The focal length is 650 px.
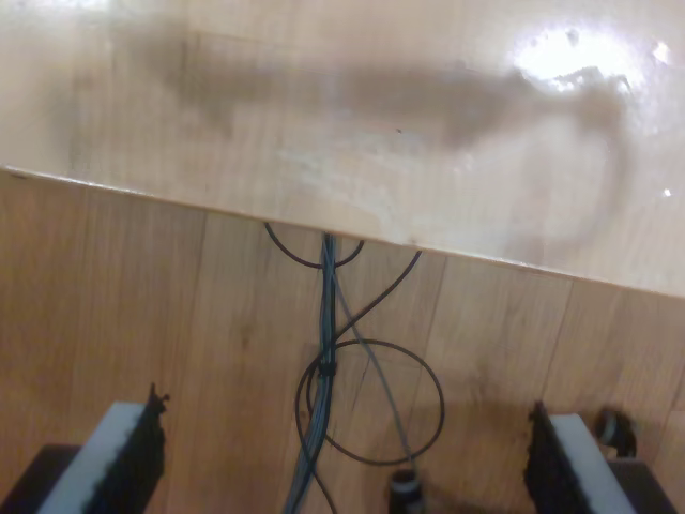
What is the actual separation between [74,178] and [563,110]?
0.192 meters

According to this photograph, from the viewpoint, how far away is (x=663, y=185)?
0.784 ft

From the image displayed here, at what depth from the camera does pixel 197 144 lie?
0.255 meters

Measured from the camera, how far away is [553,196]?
0.808ft

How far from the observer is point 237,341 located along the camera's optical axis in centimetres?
52.2

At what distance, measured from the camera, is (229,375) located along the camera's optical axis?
531 mm

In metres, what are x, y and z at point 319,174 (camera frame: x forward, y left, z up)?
(0.252, 0.012, 0.031)

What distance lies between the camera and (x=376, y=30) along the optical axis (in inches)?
9.27

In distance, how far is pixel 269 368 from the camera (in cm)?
52.4

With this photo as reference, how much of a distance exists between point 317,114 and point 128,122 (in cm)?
7.5

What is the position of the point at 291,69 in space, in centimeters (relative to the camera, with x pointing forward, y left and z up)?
(24.3, 2.2, 6.9)

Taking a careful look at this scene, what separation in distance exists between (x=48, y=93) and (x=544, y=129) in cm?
19.0

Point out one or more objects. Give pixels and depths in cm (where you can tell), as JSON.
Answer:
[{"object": "glossy tabletop", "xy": [343, 139], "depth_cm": 24.7}, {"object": "wooden floor", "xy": [107, 321]}]

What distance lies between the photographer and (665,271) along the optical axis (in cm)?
24.7

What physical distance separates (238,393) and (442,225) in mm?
331
